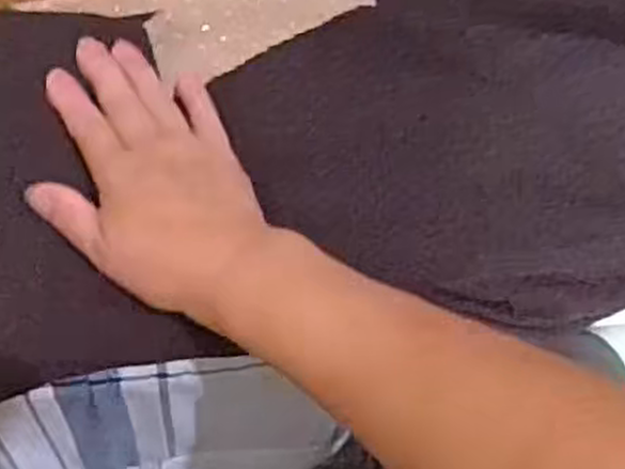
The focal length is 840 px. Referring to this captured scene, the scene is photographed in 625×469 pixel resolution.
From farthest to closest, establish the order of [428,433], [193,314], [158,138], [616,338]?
[616,338] > [158,138] > [193,314] > [428,433]

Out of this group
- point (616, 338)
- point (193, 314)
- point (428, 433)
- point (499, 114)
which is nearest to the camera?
point (428, 433)

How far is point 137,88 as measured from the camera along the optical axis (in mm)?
442

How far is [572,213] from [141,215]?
232mm

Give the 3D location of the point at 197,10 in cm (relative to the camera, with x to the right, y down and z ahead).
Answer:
(-6.9, -13.2, 48.6)

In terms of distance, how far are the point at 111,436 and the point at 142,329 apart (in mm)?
104

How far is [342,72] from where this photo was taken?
48.1cm

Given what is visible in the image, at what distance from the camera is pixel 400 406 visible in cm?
32.5

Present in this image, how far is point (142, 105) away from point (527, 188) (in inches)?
8.31

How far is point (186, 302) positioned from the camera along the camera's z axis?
14.77 inches

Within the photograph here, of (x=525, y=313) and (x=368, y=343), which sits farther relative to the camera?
(x=525, y=313)

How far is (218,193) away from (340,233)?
0.271 ft

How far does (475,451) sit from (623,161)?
229mm

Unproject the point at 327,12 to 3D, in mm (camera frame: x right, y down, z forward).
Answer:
(7, -127, 483)

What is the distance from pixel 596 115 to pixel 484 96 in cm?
5.8

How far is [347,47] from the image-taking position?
0.48 meters

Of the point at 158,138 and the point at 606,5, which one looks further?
the point at 606,5

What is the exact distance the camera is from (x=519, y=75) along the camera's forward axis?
0.48 metres

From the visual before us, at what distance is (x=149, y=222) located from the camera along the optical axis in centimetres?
38.6

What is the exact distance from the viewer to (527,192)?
18.63 inches

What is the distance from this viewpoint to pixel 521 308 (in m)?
0.45

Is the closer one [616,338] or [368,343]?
[368,343]

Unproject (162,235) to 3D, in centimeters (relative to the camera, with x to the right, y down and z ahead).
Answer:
(-7.0, 0.1, 38.2)
